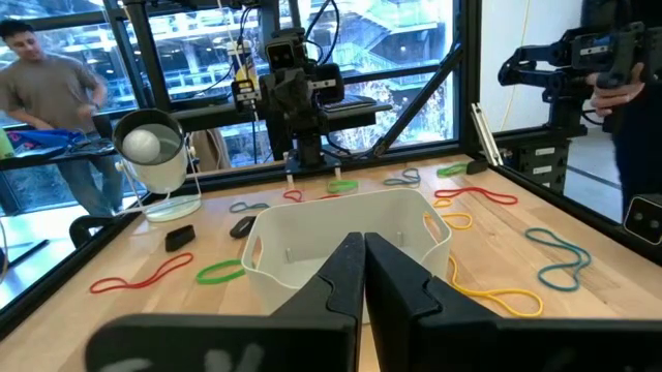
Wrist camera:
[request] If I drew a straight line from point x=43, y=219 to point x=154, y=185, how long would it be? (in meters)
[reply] 3.195 m
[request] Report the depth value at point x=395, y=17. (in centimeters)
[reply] 257.6 cm
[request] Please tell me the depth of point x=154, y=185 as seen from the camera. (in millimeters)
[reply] 639 mm
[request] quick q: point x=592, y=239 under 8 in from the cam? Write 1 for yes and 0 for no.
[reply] 0
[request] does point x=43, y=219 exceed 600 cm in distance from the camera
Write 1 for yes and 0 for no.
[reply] 0
